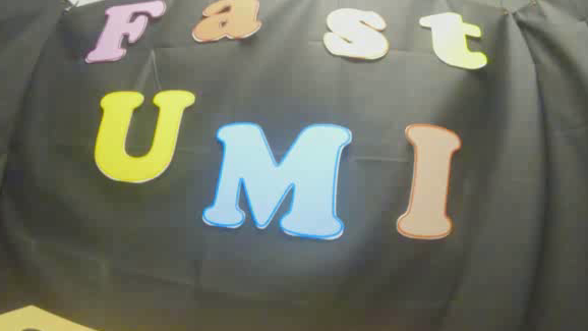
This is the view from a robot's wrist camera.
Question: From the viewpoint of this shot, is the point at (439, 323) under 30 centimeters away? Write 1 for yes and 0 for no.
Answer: 0

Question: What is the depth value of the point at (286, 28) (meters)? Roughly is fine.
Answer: 0.94 meters.

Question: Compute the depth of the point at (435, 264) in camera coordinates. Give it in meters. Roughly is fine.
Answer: 0.70 meters.

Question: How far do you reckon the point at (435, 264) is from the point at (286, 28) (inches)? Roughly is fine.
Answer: 34 inches.

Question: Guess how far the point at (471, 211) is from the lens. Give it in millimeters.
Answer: 720 millimeters.

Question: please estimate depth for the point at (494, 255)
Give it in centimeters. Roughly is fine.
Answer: 67 centimeters.

